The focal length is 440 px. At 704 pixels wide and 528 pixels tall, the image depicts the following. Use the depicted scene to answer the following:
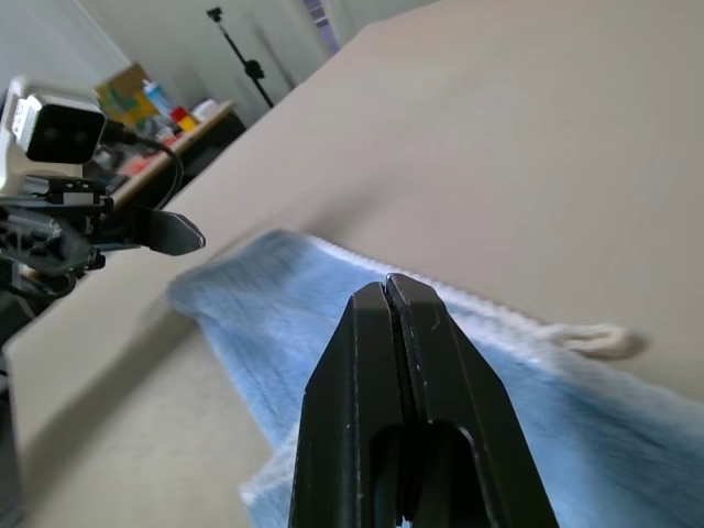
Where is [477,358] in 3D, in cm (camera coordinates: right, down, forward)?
(2.0, 1.5, 6.9)

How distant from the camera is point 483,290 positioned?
207 mm

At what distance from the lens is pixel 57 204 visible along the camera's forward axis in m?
0.258

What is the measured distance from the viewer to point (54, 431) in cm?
33.7

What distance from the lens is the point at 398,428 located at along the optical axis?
0.057m

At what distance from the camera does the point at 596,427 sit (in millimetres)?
125

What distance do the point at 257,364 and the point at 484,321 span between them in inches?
5.30

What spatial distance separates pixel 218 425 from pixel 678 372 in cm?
21.6

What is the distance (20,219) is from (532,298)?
27.1 centimetres

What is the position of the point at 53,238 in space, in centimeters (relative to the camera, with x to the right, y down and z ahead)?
(-16.6, -1.4, 23.7)

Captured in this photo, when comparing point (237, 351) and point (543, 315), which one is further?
point (237, 351)

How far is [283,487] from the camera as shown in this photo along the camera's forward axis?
7.35 inches

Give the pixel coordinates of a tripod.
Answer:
(253, 68)

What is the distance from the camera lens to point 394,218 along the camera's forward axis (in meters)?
0.292

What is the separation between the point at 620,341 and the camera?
154 mm

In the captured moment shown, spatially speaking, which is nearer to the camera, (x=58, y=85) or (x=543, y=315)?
(x=543, y=315)

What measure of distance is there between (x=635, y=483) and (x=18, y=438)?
1.465 feet
